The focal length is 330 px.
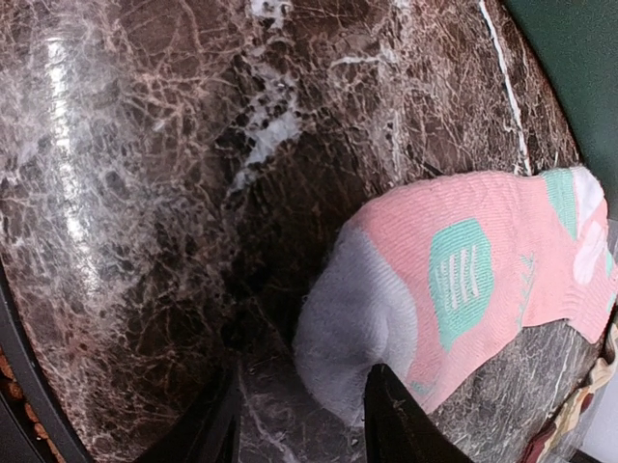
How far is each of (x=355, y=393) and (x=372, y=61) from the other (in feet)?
0.344

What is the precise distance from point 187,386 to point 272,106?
0.282 ft

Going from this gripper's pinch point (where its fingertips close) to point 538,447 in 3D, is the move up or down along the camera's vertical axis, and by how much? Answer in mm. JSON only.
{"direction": "down", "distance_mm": 175}

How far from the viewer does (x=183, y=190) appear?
81 millimetres

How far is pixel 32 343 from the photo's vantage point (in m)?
0.069

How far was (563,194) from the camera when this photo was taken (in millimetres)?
144

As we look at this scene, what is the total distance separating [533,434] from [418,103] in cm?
33.9

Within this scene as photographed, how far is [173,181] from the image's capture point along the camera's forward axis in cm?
8.0

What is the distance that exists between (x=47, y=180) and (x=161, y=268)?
0.039 m

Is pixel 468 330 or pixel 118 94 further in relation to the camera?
pixel 468 330

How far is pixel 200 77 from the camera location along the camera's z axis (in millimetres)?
78

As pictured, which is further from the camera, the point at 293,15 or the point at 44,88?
the point at 293,15

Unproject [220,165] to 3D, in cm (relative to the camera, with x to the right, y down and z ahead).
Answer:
(-2.1, -1.7, 8.4)

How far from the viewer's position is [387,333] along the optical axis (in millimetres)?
85

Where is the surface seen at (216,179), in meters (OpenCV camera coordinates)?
(-0.022, -0.014, 0.084)

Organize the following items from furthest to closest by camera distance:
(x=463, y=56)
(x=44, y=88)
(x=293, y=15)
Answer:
1. (x=463, y=56)
2. (x=293, y=15)
3. (x=44, y=88)

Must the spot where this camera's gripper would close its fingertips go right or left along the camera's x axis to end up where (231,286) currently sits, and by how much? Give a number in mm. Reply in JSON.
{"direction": "left", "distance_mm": 20}

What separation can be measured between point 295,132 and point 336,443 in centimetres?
12.0

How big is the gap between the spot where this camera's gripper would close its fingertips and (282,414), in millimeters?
18

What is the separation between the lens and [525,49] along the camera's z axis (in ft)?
0.436

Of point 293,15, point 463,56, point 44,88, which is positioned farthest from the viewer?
point 463,56

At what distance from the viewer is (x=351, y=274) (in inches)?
3.32

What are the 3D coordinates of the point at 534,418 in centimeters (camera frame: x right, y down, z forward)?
(21.5, 17.2, 21.8)

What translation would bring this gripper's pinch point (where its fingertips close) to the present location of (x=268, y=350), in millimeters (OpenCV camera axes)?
(-10, -15, 5)

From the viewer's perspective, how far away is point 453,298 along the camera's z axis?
0.106 meters
